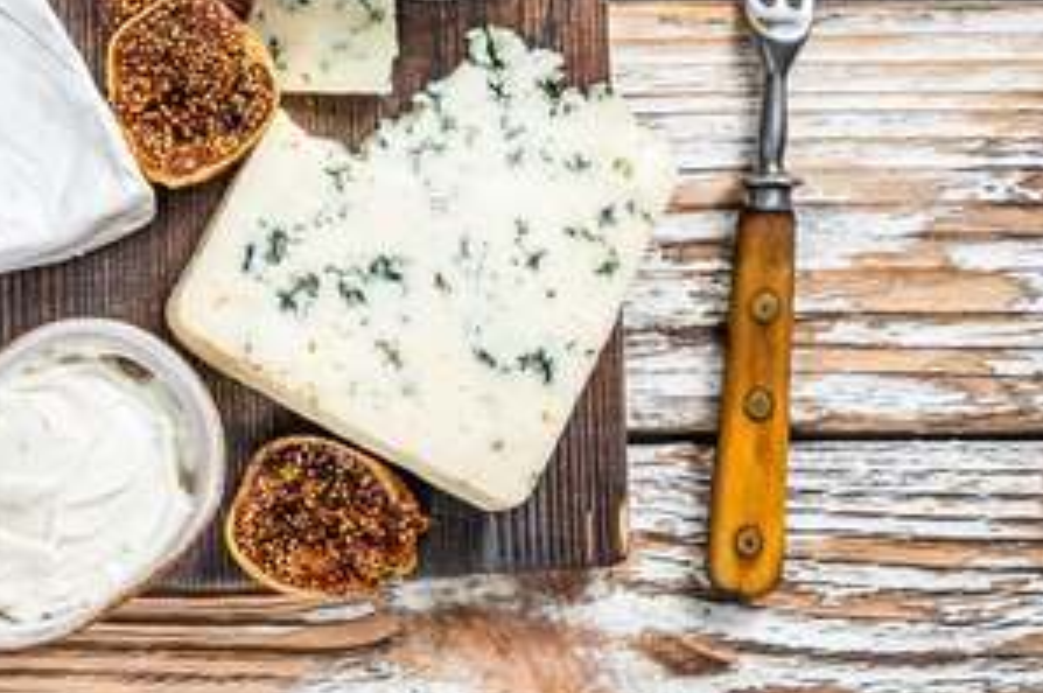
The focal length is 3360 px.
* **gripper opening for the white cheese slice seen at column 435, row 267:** 10.5cm
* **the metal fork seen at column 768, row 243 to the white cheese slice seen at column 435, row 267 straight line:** 8.8cm
